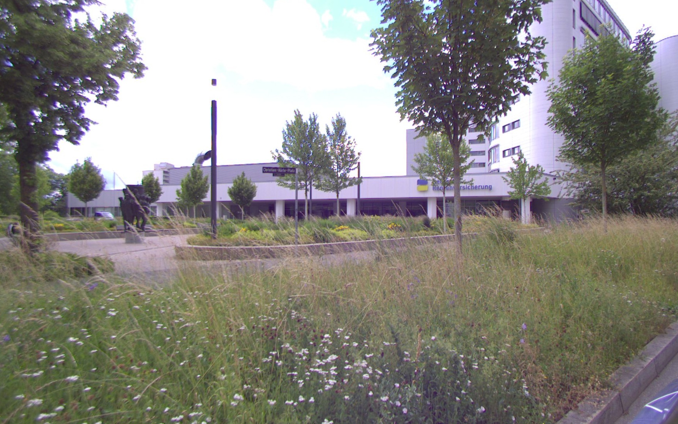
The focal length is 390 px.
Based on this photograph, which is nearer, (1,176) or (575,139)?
(575,139)

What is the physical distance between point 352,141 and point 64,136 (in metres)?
15.6

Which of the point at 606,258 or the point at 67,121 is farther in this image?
the point at 67,121

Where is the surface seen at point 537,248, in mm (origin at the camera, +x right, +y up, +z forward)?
(4409, -777, 8480)

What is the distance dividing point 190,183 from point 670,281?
3483 centimetres

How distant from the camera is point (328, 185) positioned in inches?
930

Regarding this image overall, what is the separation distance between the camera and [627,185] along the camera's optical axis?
59.7 feet

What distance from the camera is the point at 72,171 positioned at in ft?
104

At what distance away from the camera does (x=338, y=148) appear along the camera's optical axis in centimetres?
2364

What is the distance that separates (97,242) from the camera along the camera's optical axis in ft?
74.5

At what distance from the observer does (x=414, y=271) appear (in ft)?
22.3

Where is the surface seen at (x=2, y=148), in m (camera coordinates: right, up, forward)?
(-10.24, 1.85, 12.02)

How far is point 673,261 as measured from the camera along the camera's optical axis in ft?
23.8

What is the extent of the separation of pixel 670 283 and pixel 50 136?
43.9ft

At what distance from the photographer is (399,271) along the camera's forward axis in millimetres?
6598

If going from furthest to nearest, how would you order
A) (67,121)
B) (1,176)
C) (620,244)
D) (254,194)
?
(1,176), (254,194), (67,121), (620,244)

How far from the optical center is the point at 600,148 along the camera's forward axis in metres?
12.6

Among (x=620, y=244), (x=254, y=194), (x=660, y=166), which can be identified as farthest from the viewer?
(x=254, y=194)

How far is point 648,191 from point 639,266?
13.5 meters

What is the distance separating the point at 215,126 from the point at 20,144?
580 cm

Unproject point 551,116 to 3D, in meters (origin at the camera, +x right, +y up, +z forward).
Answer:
(7.09, 3.05, 12.75)

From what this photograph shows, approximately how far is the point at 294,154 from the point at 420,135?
15622 mm

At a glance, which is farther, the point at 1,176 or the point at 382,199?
the point at 1,176
